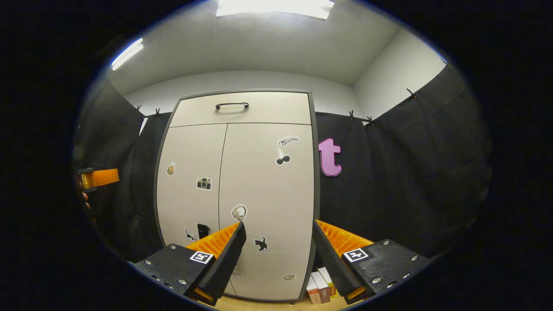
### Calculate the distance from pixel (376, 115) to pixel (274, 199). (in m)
The distance separating pixel (376, 115) and pixel (274, 199) is roughly 1.978 m.

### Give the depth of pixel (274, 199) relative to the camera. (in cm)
From where the picture was taken, pixel (274, 199) is about 34.8 cm away.

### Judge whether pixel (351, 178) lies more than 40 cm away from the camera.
Yes

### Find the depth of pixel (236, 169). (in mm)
Relative to the camera, pixel (236, 169) sits at a depth of 373 mm.

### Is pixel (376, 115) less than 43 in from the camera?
No

